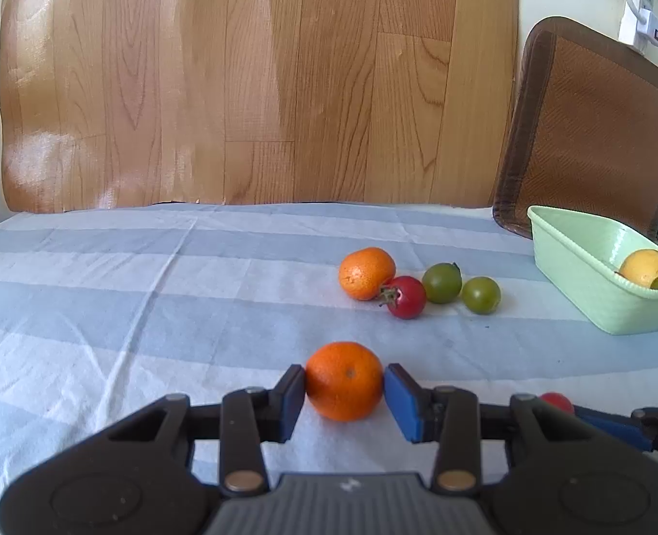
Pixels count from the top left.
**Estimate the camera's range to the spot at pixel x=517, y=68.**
approx. 0.364 meters

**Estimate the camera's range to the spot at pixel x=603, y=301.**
approx. 0.221 meters

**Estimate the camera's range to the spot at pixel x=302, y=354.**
approx. 0.203 meters

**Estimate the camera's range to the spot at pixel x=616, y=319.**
approx. 0.214 meters

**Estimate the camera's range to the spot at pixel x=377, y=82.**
approx. 0.389 meters

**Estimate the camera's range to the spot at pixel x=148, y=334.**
approx. 0.206 meters

